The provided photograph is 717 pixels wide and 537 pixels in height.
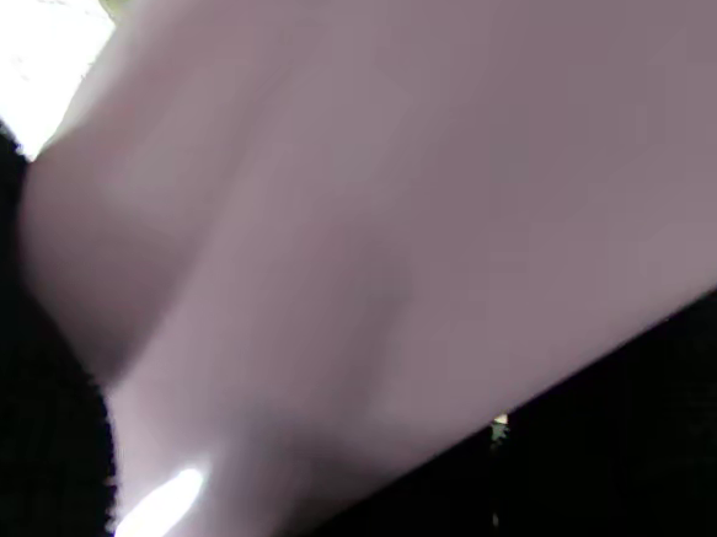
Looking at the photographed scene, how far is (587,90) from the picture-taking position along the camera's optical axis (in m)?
0.064

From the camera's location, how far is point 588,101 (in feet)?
0.210

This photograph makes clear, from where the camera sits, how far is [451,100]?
0.216ft

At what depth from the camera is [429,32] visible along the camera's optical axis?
0.064 metres

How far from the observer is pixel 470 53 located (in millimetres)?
64

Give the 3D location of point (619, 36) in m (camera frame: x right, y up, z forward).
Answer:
(0.024, 0.021, 0.062)

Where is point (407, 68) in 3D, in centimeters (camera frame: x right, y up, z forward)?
(0.5, 1.9, 6.6)

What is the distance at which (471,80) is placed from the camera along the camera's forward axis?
6.5 cm

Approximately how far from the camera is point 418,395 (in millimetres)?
78

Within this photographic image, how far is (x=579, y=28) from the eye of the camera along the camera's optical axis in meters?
0.062

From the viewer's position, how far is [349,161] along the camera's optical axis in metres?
0.069

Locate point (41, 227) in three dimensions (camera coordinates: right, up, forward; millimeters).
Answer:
(-34, 4, 76)
